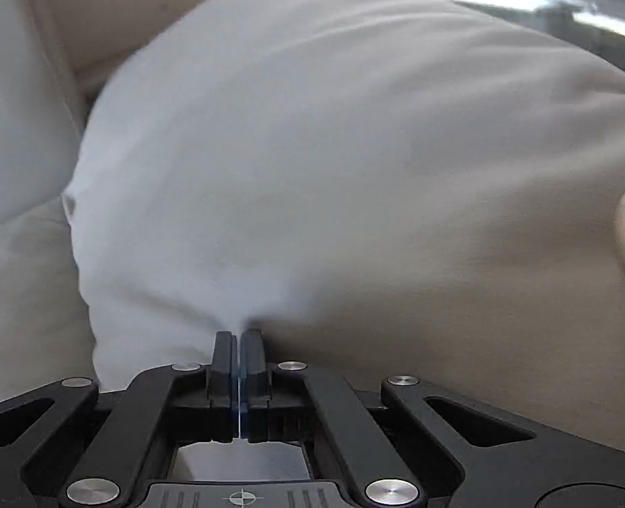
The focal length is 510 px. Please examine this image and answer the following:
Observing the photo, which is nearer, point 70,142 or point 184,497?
point 184,497

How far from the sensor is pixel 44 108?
399 mm

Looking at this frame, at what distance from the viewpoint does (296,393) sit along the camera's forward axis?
97 millimetres

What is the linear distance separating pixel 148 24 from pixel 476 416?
60.7 centimetres

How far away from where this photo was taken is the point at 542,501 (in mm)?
58

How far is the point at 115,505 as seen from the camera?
55mm

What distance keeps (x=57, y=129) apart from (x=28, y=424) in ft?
1.331

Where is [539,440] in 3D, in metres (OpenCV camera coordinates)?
(0.037, 0.029, 0.071)

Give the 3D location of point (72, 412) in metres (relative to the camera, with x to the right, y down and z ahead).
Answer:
(-0.038, 0.026, 0.073)

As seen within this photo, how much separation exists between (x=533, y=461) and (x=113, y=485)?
0.196 feet

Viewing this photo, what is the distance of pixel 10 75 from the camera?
1.260ft

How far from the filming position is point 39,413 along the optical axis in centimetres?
7.4

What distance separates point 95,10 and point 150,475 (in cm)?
60.2

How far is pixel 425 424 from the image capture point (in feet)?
0.250

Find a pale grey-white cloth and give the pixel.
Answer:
[237,183]

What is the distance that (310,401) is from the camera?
0.290ft
